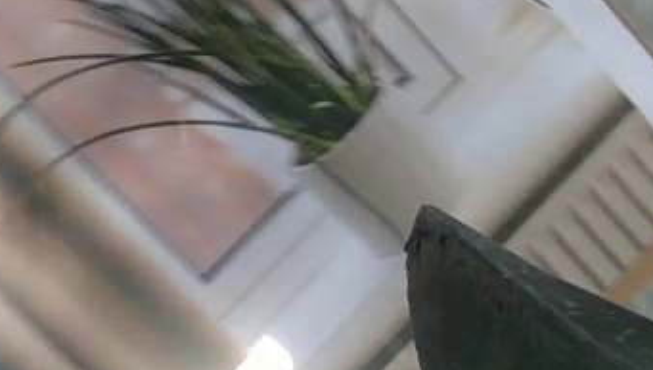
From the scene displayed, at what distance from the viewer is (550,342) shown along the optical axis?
94mm

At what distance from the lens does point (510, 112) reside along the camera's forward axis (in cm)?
30.1

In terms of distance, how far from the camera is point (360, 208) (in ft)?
0.951

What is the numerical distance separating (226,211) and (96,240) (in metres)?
0.044

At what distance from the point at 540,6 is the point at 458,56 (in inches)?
1.37

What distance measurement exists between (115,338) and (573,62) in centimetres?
18.6

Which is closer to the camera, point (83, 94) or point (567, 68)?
point (83, 94)

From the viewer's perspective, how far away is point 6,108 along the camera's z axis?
25.4cm

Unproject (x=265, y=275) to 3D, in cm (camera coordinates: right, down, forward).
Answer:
(-2.2, 3.0, 28.4)

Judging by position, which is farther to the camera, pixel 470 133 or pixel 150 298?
pixel 470 133

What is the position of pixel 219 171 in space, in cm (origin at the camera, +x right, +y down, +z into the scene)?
(-3.6, -0.5, 27.5)

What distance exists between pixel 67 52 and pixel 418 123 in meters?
0.121

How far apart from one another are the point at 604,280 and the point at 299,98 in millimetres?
132

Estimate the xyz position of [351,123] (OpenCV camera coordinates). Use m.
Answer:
(0.008, -0.021, 0.285)

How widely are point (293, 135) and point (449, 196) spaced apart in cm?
5.9

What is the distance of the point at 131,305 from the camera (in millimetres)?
273

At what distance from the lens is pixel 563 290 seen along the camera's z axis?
0.362 ft

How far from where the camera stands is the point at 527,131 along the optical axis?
0.995ft

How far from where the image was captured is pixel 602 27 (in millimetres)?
307

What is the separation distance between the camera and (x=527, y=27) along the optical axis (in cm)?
29.9
